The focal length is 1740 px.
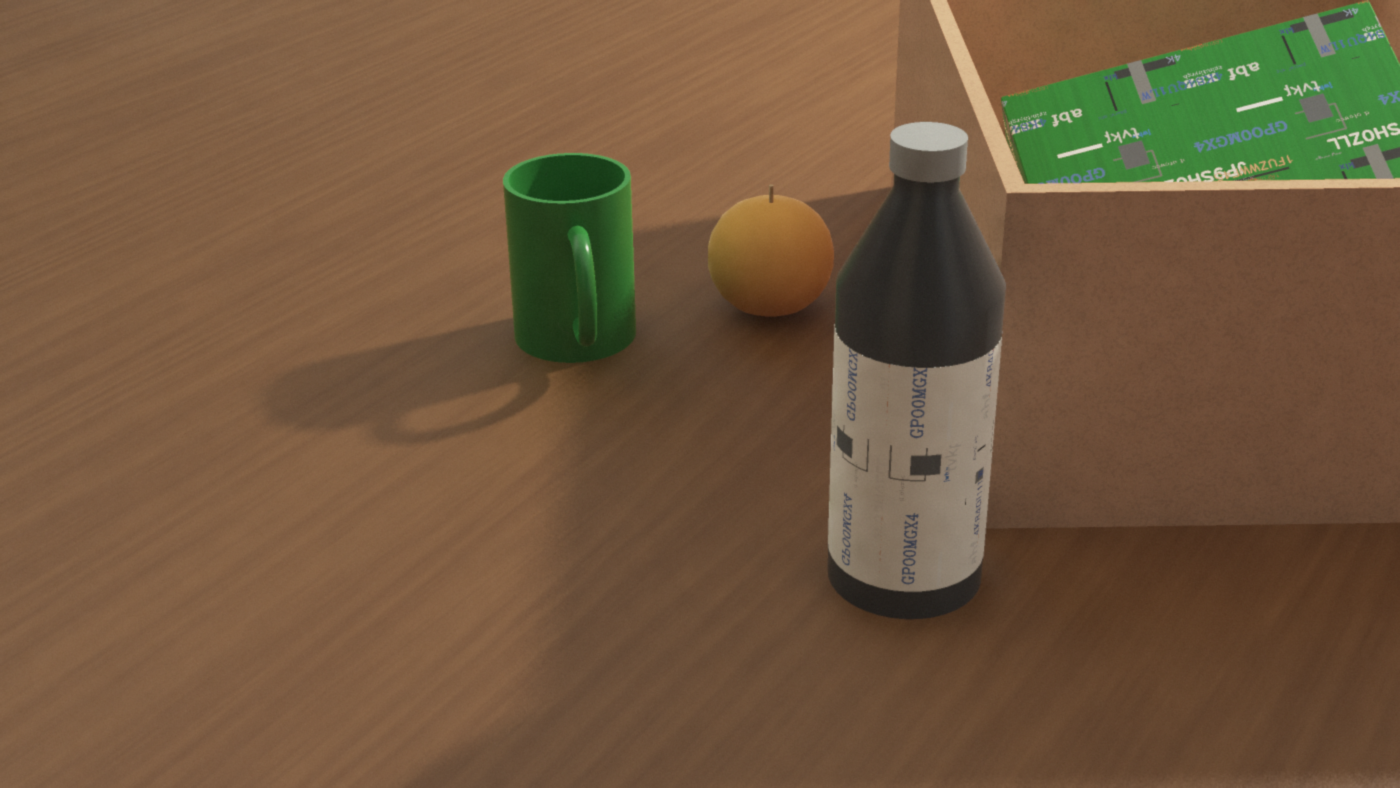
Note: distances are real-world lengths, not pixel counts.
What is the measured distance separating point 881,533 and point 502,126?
24.58 inches

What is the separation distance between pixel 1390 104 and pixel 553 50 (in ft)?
2.321

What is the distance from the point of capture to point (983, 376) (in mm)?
703

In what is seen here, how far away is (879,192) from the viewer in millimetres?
1149

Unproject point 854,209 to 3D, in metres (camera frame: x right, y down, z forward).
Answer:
(0.100, -0.120, 1.126)

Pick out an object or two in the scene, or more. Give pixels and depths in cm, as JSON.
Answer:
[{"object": "mug", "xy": [571, 256], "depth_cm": 92.1}]

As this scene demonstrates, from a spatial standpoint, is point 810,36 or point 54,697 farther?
point 810,36

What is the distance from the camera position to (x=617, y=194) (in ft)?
3.015

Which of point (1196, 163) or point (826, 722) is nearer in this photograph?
point (826, 722)

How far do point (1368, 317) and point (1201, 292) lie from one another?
0.248 ft

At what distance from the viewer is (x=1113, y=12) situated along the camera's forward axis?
3.573 ft

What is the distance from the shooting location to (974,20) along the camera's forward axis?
1.091 meters

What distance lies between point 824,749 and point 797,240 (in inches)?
14.03

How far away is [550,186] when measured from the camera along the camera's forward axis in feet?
3.180

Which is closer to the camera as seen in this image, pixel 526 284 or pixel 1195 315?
pixel 1195 315

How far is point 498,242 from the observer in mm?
1089

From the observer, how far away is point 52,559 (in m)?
0.799

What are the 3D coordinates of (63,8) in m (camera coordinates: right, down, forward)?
(-0.555, -0.336, 1.515)
